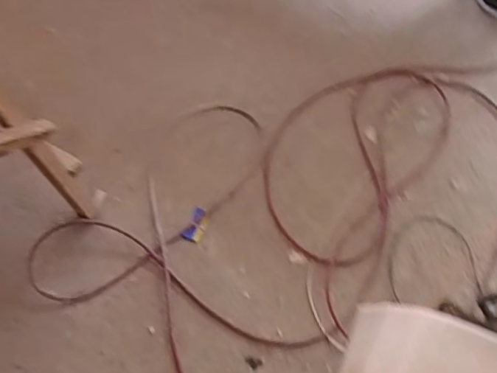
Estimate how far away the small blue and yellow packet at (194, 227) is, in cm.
157.2
